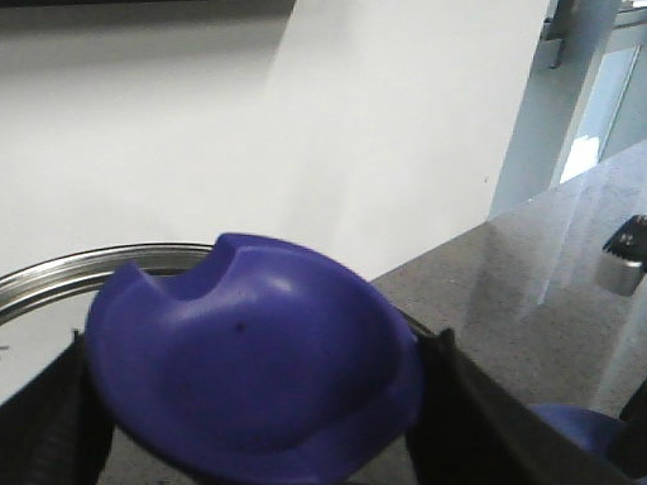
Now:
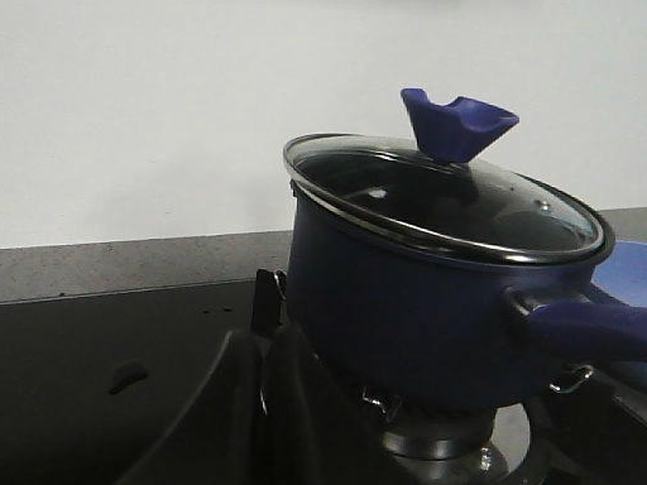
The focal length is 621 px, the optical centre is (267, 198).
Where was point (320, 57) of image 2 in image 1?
[78, 208]
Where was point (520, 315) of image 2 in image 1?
out of view
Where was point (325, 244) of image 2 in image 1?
out of view
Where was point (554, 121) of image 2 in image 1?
[380, 185]
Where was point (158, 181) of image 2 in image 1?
out of view
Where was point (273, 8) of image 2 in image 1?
out of view
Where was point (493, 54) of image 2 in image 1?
[312, 133]
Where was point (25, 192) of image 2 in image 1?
out of view
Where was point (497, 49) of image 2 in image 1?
[316, 127]
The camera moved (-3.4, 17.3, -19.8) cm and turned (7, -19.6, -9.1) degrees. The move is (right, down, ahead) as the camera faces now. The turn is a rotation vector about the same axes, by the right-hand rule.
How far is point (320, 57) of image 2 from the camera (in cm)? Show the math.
Match in image 1: (78, 208)
Lens distortion: small
Without the rotation = (78, 208) rotated by (-7, 19.6, 9.1) degrees = (290, 270)
Shift in y = 270 − 57 = 213 px
Pixels from centre = 270 − 198 = 72 px
Depth = (focal length × move down − pixels from centre × move ahead) ÷ shift = (621 × 17.3 − 72 × (-19.8)) ÷ 213 = (10743.3 − (-1425.6)) ÷ 213 = 12168.9 ÷ 213 = 57.1 cm
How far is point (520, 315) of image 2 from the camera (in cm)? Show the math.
Match in image 1: out of view, so can't triangulate
Estimated depth ≈ 26.1 cm
